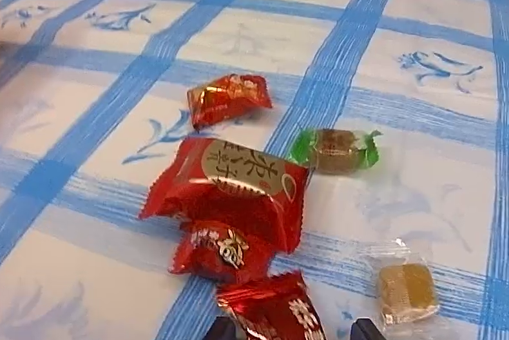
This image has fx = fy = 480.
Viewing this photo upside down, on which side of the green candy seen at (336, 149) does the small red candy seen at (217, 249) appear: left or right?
right
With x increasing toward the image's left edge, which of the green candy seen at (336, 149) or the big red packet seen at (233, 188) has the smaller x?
the green candy
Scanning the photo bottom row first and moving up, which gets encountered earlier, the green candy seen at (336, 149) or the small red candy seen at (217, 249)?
the small red candy
